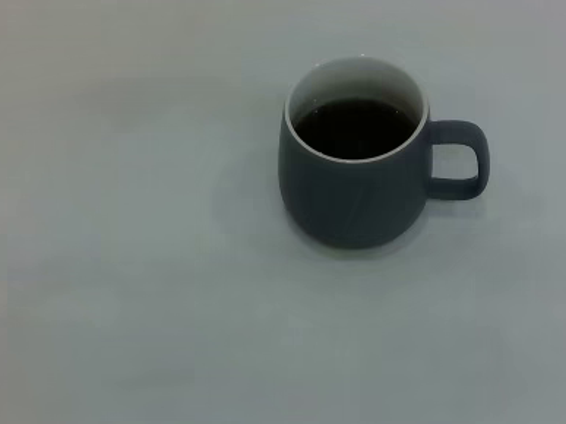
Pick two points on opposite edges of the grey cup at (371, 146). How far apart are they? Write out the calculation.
Actual span ≈ 11.0 cm
Edges: (327, 62), (412, 223)
Apparent span = √((412 - 327)² + (223 - 62)²) = 182 px
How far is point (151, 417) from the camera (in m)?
0.50
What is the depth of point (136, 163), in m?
0.59
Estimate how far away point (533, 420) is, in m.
0.50
